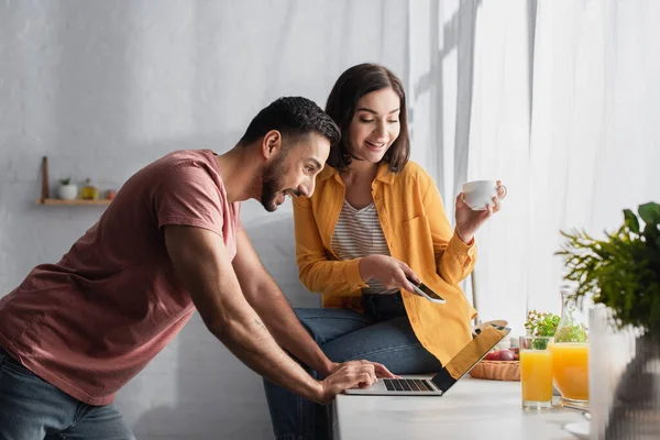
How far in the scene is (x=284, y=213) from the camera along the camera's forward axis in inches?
148

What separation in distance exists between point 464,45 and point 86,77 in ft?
6.34

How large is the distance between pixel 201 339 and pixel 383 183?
167 centimetres

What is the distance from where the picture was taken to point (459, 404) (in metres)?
1.51

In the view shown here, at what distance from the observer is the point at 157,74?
387 cm

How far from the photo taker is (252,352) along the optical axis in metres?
1.52

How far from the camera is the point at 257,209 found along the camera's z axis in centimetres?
378

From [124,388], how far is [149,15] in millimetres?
1887

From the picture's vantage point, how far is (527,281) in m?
2.41

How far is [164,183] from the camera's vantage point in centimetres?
159

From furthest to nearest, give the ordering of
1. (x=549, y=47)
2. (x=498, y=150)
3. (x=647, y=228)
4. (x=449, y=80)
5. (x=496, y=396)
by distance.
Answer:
(x=449, y=80) > (x=498, y=150) > (x=549, y=47) > (x=496, y=396) > (x=647, y=228)

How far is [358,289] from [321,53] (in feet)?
5.65

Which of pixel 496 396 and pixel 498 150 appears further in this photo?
pixel 498 150

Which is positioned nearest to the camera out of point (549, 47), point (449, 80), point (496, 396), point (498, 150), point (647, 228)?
point (647, 228)

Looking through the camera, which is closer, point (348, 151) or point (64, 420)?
point (64, 420)

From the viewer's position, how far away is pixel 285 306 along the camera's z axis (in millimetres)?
1981

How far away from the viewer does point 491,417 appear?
4.43 ft

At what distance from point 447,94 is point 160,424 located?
6.98 ft

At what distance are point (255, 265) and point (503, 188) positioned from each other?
28.1 inches

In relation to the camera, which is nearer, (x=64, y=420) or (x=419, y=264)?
(x=64, y=420)

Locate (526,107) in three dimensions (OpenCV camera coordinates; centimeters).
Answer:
(66, -38, 253)

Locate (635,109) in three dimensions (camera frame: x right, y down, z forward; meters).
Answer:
(0.62, -0.22, 1.53)

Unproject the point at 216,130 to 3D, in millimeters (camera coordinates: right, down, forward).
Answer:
(-576, -454, 3836)
